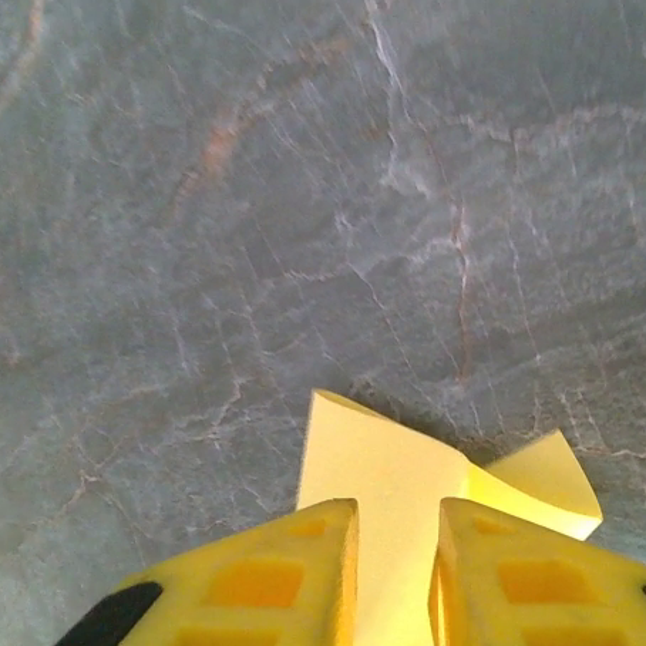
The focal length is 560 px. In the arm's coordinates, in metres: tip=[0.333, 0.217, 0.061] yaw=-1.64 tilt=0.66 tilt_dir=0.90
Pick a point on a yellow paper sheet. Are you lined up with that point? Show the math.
Yellow paper sheet: at (366, 457)
Where the gripper would land if it went straight down: (503, 450)
Error right in the image ≈ -0.039 m
Error up in the image ≈ -0.008 m
Image right, in the arm's axes = (cos(yaw), sin(yaw)) = (cos(-1.64), sin(-1.64)) = (-0.069, -0.998)
Image up, in the arm's axes = (-sin(yaw), cos(yaw)) = (0.998, -0.069)
Move = error right × image right + error up × image up = -0.039 × (-0.069, -0.998) + (-0.008) × (0.998, -0.069) = (-0.005, 0.039) m
New position = tip + move = (0.333, 0.217) + (-0.005, 0.039) = (0.328, 0.256) m
Length of the move = √((-0.005)² + 0.039²) = 0.039 m
Lined up (within 0.02 m)? 0.039 ≥ 0.02, so no
